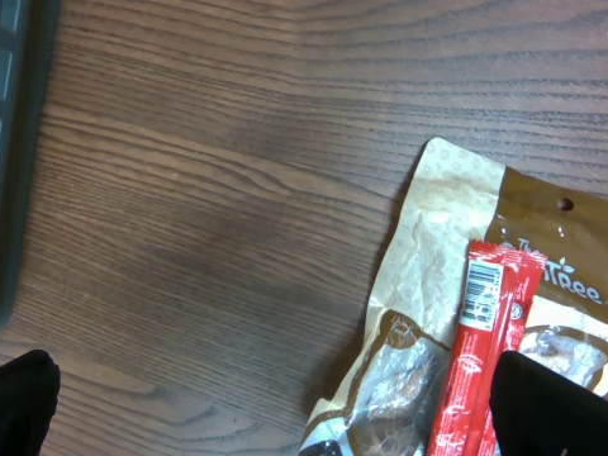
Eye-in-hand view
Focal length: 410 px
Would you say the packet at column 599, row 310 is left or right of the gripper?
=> Right
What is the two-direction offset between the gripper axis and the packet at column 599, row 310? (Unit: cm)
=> Right: 16.7 centimeters; down: 5.4 centimeters
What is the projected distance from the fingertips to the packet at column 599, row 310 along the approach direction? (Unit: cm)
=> ~9.5 centimeters
